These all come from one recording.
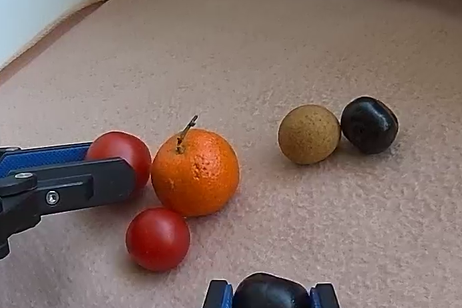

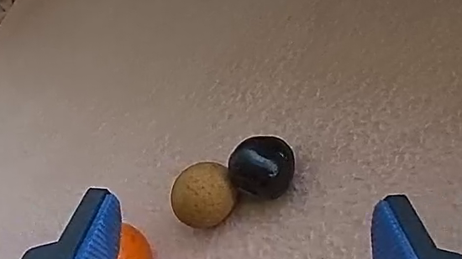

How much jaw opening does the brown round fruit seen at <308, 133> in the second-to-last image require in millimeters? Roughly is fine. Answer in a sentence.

I'd estimate 26 mm.

